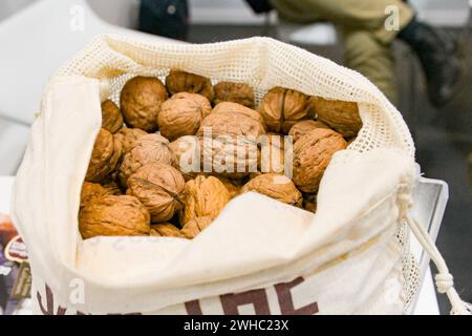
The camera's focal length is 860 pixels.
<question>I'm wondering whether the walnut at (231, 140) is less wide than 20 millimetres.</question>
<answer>no</answer>
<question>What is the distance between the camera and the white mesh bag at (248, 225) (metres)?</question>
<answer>0.439 metres</answer>
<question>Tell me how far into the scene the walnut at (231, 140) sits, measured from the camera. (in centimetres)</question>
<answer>51.4 centimetres</answer>
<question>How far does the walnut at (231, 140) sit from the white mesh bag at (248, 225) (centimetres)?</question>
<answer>8.8 centimetres</answer>
